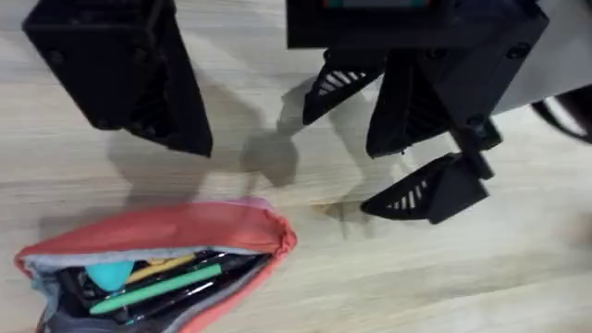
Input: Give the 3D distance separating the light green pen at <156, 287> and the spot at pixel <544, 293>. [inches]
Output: 20.6
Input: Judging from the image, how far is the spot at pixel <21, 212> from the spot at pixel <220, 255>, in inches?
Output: 7.4
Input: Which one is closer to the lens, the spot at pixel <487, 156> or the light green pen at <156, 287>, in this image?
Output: light green pen at <156, 287>
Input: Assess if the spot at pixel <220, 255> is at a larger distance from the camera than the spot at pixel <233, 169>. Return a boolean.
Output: False
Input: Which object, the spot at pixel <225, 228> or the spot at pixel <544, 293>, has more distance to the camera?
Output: spot at pixel <544, 293>
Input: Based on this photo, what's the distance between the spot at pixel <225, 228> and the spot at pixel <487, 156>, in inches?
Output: 15.2
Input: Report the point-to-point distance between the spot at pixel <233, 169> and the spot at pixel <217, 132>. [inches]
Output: 1.7
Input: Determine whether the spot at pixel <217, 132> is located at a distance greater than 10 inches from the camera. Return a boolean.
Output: True
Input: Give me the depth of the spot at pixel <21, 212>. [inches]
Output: 12.4
